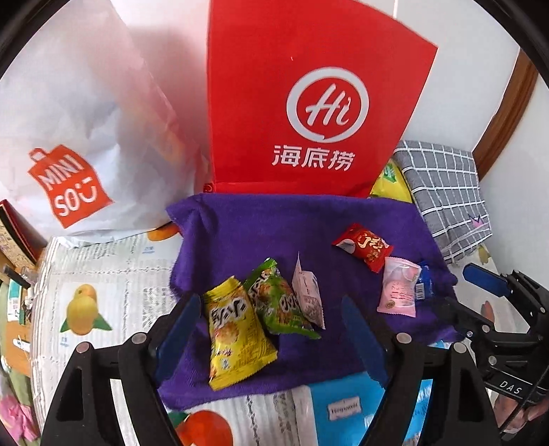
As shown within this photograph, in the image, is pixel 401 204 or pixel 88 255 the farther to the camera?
pixel 401 204

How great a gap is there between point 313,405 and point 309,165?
235mm

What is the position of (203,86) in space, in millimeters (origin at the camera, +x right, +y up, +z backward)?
(-90, 177, -229)

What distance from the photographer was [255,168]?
0.780ft

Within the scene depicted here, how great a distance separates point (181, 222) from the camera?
227 mm

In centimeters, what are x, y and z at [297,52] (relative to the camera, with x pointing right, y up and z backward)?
(2.0, 14.0, -13.6)

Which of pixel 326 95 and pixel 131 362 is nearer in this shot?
pixel 131 362

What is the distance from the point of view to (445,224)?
0.942 ft

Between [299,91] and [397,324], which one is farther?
[397,324]

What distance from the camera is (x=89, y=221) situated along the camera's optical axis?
0.563 ft

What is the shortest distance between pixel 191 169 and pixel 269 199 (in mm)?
102

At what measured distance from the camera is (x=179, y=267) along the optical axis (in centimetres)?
19.3

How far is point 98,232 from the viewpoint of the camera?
205 millimetres

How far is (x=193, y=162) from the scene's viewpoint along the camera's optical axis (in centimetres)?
24.6

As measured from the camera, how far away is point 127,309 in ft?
0.592

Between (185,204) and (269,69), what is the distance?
163 mm

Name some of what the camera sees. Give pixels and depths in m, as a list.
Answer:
- pale pink pastry packet [308,295]: 0.182 m
- purple towel [240,221]: 0.260 m
- upright red paper bag [310,97]: 0.174 m
- green snack packet [278,302]: 0.163 m
- yellow snack packet [234,339]: 0.141 m

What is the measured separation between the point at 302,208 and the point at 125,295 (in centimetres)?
23.8
